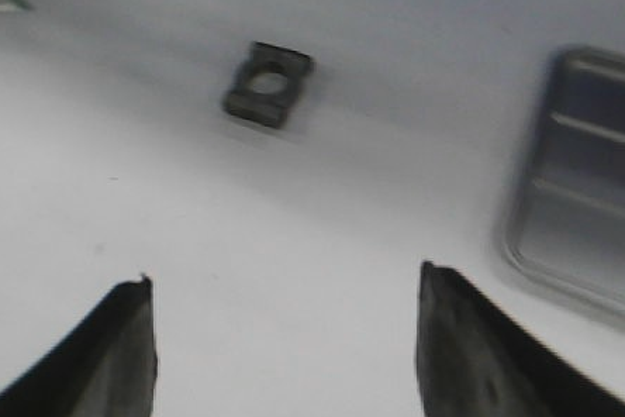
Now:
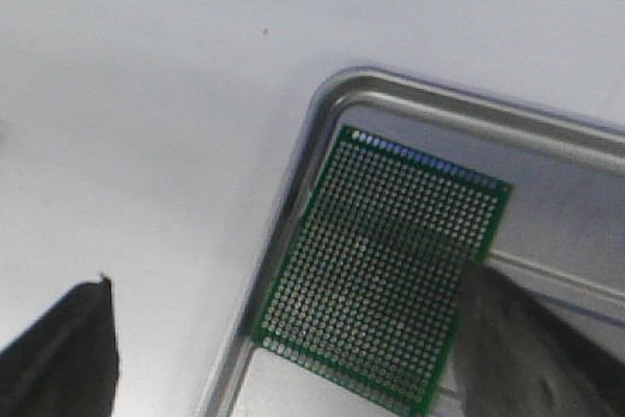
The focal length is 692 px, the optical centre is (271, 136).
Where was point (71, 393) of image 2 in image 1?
on the gripper
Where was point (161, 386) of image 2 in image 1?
[461, 213]
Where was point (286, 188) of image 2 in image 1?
[536, 104]
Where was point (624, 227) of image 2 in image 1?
out of view
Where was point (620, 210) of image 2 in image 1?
out of view
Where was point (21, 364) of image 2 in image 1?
on the gripper
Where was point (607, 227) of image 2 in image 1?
out of view
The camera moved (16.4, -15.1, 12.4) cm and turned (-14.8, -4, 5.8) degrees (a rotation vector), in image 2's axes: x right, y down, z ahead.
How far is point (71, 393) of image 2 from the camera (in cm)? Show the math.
Same point in image 1: it moves with the camera, so can't triangulate
Depth by eye ~ 9.4 cm
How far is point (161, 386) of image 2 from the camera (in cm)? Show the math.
Same point in image 1: (461, 213)
Lens distortion: small
Without the rotation = (461, 213) rotated by (14.8, 4, -5.8) degrees = (514, 10)
Disparity in y = 10 - 386 = -376 px
Pixels from centre = 10 - 136 = -126 px
Depth = (focal length * move down - pixels from centre * move ahead) / disparity = (692 * (-15.1) - (-126) * 12.4) / (-376) = (-10449.2 - (-1562.4)) / (-376) = -8886.8 / (-376) = 23.6 cm
